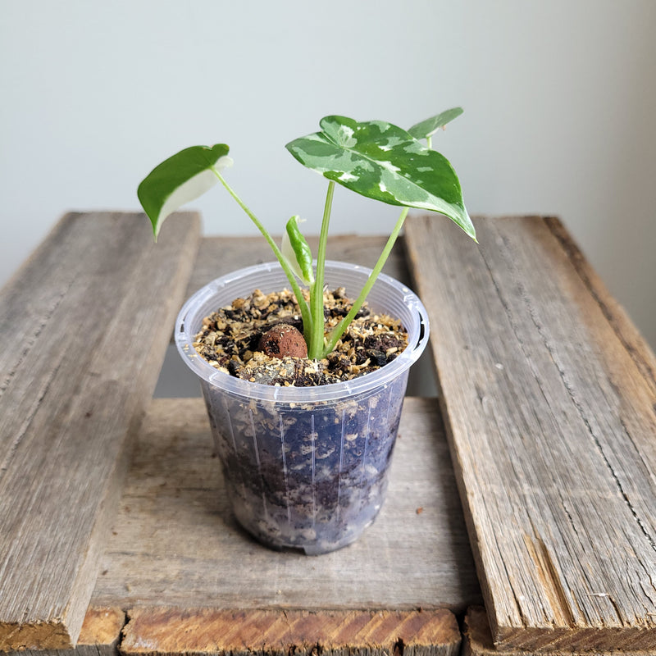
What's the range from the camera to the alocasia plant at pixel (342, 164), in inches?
16.1 inches
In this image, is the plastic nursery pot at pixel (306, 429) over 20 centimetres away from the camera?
yes
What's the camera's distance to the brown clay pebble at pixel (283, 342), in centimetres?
48.0 centimetres
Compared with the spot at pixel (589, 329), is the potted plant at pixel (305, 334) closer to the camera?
yes
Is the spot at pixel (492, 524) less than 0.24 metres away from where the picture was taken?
no
